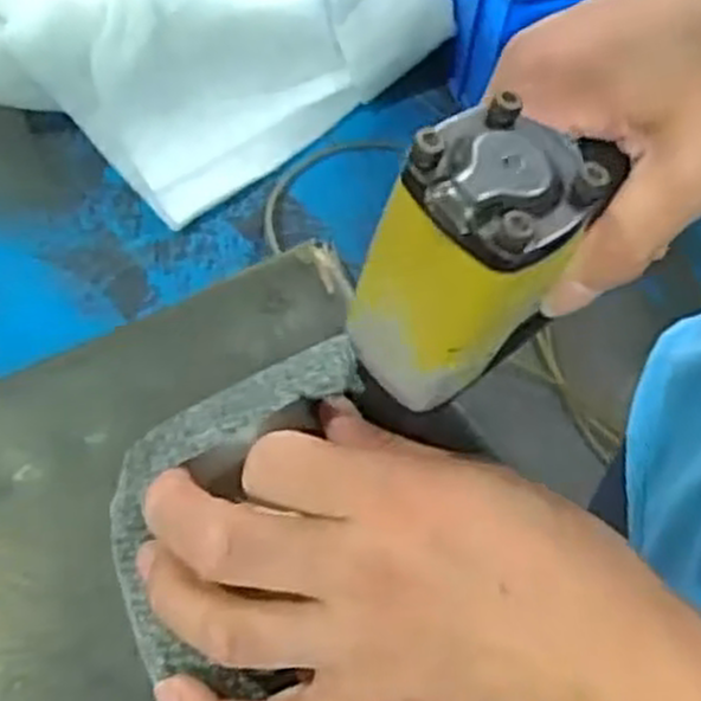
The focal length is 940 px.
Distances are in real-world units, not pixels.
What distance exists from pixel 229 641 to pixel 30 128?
131.9 centimetres

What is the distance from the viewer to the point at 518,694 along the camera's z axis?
287 millimetres

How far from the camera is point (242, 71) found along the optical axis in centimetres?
139.0

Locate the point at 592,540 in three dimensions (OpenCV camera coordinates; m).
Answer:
(0.072, 0.054, 0.287)

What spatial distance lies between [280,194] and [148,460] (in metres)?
1.156

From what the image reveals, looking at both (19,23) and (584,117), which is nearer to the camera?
(584,117)

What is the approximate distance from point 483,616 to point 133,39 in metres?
1.155

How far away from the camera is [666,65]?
0.838ft

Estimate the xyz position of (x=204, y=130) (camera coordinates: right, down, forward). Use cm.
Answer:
(-22.0, -33.4, 139.9)

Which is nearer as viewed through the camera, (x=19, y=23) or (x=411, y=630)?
(x=411, y=630)

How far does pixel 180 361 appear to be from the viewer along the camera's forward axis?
869 mm

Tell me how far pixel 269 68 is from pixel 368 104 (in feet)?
0.580

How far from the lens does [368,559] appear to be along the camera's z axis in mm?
287

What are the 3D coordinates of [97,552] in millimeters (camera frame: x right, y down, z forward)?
(-198, 153, 797)

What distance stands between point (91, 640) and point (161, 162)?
0.790 metres

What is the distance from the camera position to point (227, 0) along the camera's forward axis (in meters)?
1.326

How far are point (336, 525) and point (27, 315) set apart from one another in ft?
3.878

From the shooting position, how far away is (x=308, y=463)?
296 millimetres

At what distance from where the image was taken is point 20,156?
141.9cm

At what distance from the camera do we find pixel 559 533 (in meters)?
0.286
